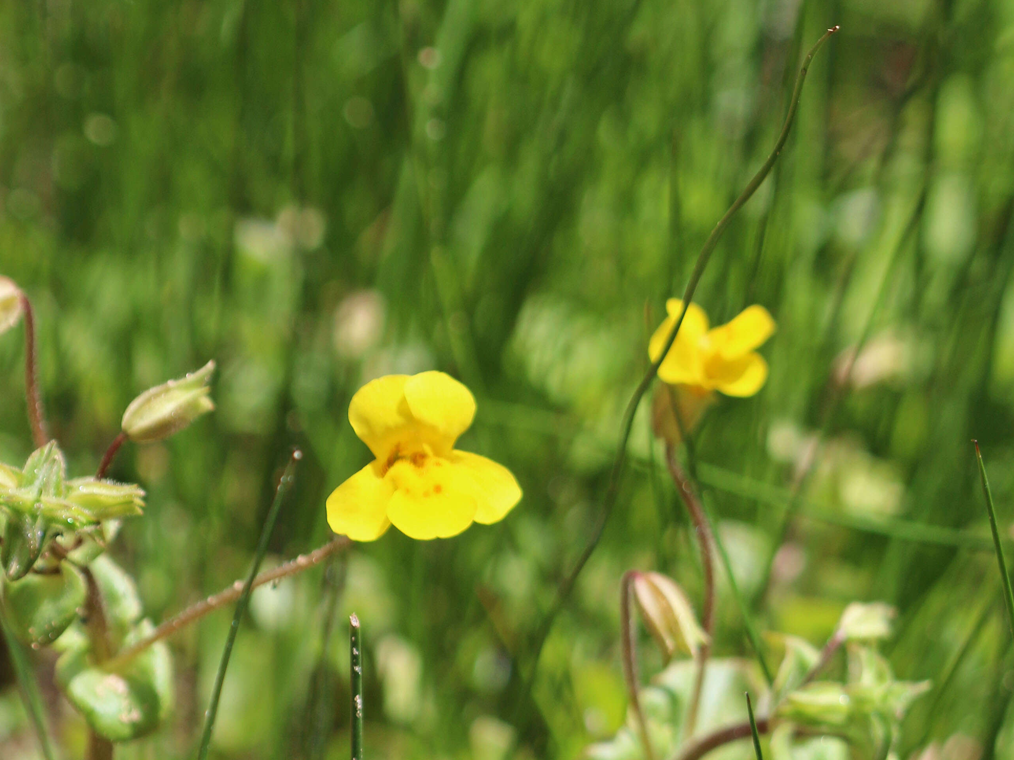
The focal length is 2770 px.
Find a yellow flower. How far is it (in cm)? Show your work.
Position in the image: (418, 464)
Edge pixels: (405, 378), (429, 541)
Size in the image = sqrt((429 - 405)^2 + (541 - 378)^2) = 165 px
True size ≈ 1.9 cm
Distance = focal length * true size / size in the image = 2770 * 1.9 / 165 = 31.9 cm
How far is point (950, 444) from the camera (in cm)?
46.7
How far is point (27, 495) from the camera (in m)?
0.300
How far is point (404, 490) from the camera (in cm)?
31.6
